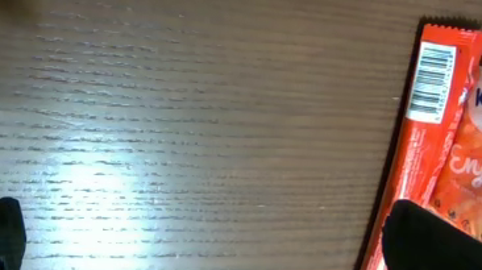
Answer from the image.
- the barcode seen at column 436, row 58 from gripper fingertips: 5 in
